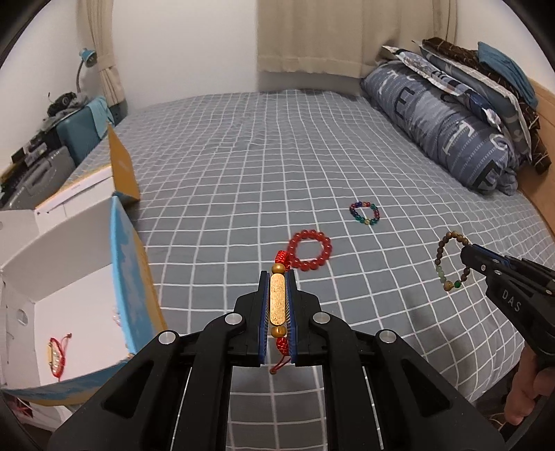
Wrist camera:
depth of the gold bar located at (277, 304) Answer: 9.9cm
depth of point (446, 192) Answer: 43.8cm
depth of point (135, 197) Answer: 38.0cm
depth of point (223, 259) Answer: 31.1cm
